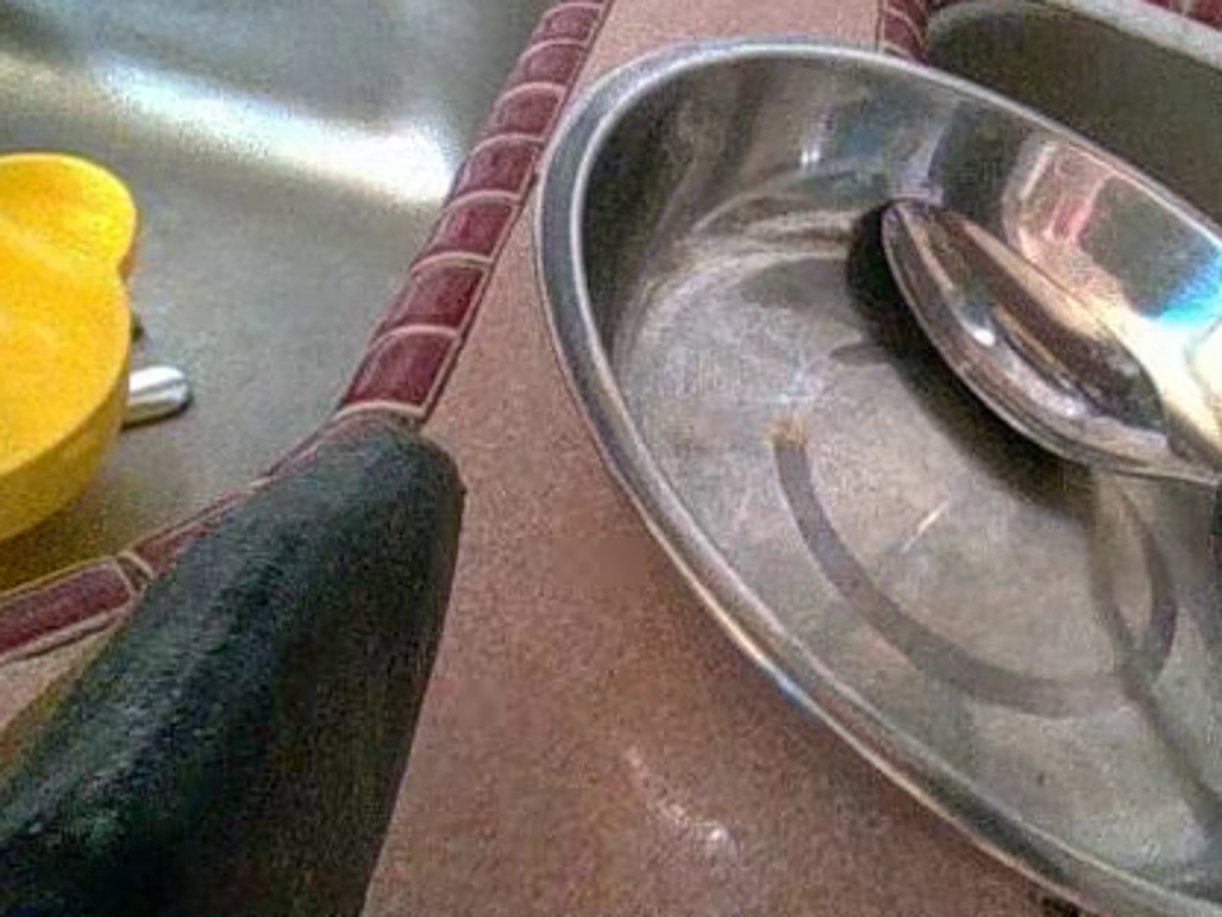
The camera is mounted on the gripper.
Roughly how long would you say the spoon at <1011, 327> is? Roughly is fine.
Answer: About 7 cm.
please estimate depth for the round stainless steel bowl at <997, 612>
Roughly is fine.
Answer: 18 cm, roughly.
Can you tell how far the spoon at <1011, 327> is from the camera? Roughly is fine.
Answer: Its depth is about 21 cm.
